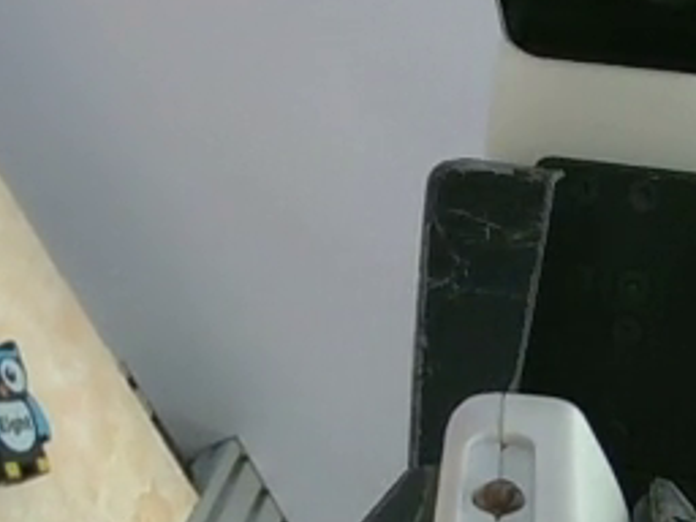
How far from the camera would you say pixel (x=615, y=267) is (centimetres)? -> roughly 19.4cm
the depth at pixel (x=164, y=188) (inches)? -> roughly 29.9in
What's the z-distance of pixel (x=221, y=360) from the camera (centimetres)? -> roughly 79.8cm
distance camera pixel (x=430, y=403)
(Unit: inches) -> roughly 7.4in
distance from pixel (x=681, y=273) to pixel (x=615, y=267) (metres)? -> roughly 0.011m
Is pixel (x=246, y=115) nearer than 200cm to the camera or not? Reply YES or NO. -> YES
